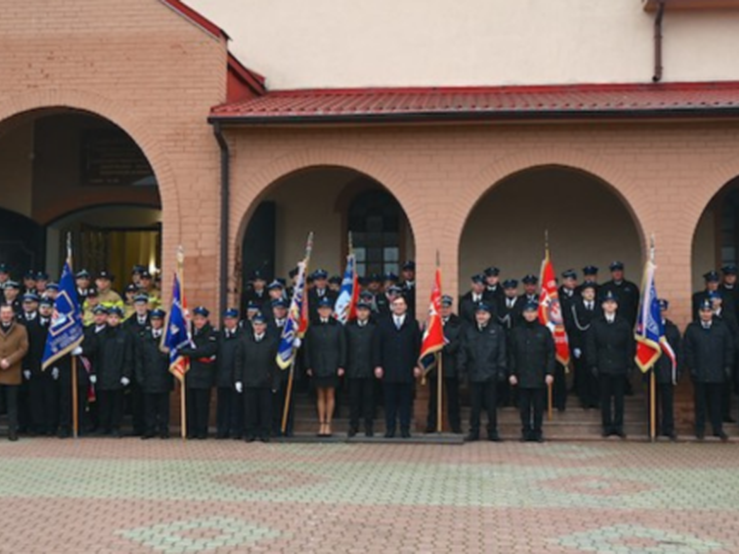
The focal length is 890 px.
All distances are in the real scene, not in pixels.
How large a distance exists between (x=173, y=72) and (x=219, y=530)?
26.3 ft

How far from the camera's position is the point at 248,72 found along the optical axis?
14.2 m

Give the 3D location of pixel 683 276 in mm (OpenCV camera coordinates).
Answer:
(4225, -11, 11797)

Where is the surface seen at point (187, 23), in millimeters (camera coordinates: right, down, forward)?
(-2574, -3597, 12661)

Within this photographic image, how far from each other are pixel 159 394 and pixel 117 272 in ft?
21.3

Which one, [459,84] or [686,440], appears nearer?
[686,440]

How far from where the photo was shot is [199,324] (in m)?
11.4

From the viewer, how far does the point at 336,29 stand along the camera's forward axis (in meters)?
15.7

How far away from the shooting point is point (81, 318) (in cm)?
1169

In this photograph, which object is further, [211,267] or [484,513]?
[211,267]

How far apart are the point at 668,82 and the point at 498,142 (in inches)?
177

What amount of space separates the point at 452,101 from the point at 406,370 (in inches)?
166

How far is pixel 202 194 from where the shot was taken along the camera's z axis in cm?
1249

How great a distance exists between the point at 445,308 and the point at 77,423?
5037mm

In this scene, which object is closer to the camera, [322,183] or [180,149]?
[180,149]

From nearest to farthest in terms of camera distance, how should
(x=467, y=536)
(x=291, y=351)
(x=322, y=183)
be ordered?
(x=467, y=536), (x=291, y=351), (x=322, y=183)

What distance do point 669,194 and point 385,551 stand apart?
310 inches

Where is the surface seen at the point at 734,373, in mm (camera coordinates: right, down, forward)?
(4722, 1250, 11310)

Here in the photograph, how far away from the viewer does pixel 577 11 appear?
50.3ft

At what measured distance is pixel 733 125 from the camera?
39.0ft

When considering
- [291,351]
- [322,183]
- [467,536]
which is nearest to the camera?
[467,536]

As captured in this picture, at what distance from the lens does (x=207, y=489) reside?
25.9 ft

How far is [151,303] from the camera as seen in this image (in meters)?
12.5
